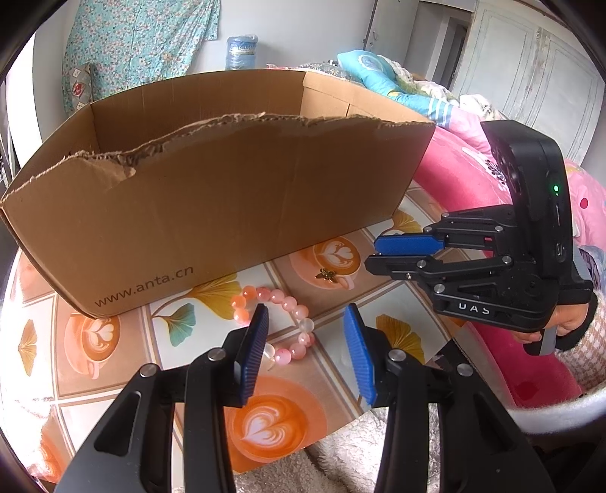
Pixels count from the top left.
Which one is farther, camera-wise: the point at [143, 162] or the point at [283, 426]? the point at [283, 426]
Does the point at [130, 184] lie beyond 0.04 metres of the camera? Return a boolean. true
Depth of the point at [224, 134] from the viewer? 0.082 metres
So how far away from us is the point at [339, 429] in this picture? 0.110 metres
